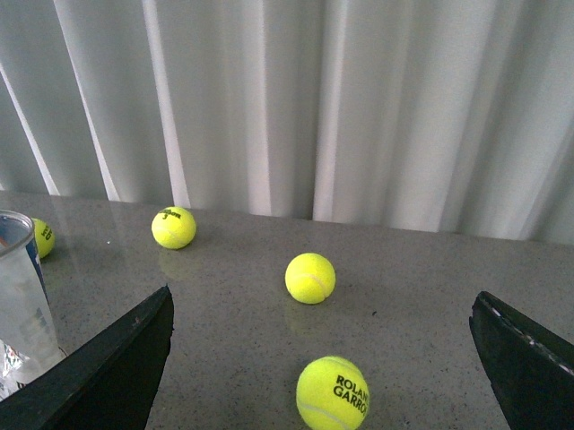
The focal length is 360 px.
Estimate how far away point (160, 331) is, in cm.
9.1
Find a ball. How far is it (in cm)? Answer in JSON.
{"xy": [334, 399], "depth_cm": 29.8}
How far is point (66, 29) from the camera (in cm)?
54.0
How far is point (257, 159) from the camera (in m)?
0.634
